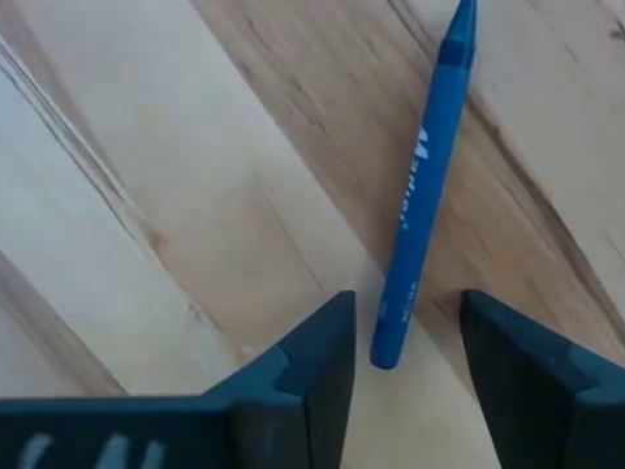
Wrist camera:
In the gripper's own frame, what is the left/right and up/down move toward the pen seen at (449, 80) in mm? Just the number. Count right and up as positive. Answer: [+5, +55]
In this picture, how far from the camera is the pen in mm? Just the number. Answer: 87
